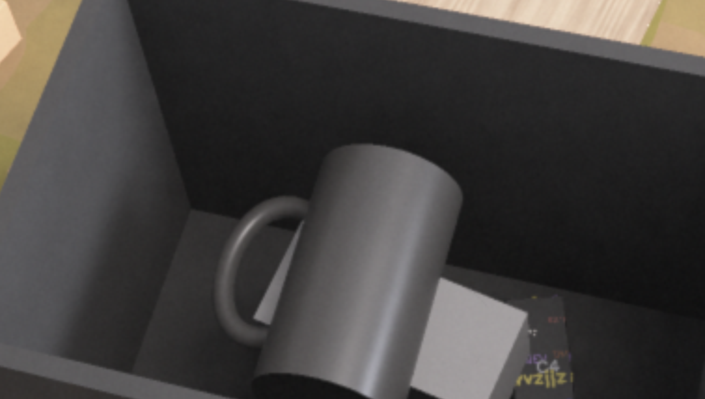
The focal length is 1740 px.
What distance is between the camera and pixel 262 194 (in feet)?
2.972

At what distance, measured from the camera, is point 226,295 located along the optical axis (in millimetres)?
769

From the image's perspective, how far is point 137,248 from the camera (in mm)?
865

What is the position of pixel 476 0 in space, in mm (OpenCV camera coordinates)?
(71, -114, 1002)

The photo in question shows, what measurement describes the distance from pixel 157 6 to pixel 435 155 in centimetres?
15.0

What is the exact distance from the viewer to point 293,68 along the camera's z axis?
2.585ft

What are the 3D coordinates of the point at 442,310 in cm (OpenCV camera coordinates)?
(3.9, 4.8, 75.4)

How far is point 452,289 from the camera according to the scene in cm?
75.7

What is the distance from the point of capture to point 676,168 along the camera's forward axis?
0.773m

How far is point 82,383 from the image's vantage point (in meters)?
0.658

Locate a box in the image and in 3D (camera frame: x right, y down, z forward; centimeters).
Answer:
(545,396), at (8.8, 9.0, 79.6)

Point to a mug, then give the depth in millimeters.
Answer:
(347, 288), 724 millimeters

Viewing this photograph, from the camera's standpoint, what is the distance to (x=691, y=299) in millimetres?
875
